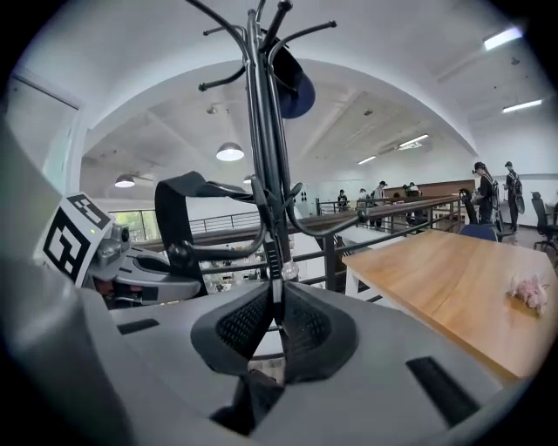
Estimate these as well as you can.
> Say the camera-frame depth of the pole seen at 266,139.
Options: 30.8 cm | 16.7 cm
16.7 cm
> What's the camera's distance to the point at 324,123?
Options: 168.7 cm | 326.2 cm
326.2 cm
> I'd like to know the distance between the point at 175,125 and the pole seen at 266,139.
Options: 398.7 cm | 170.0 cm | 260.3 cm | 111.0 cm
398.7 cm
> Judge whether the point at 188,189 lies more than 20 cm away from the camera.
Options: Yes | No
No
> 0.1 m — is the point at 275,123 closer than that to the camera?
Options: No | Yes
No
